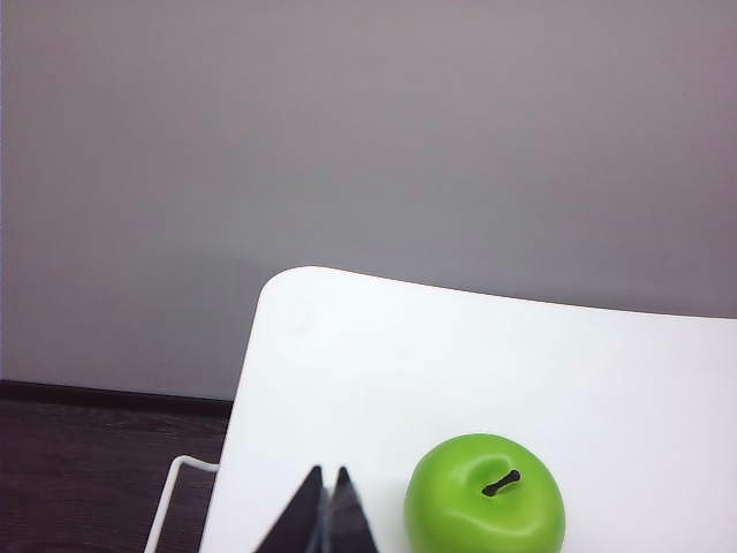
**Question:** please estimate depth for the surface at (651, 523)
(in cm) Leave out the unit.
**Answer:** 31.9

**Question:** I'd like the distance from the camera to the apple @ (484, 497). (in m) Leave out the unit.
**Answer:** 0.251

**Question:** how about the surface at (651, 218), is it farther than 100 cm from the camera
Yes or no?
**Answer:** No.

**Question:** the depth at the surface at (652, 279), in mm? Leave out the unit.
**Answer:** 915

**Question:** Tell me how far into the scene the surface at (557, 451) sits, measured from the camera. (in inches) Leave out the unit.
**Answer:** 13.9

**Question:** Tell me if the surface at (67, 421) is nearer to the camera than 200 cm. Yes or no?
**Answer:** Yes.

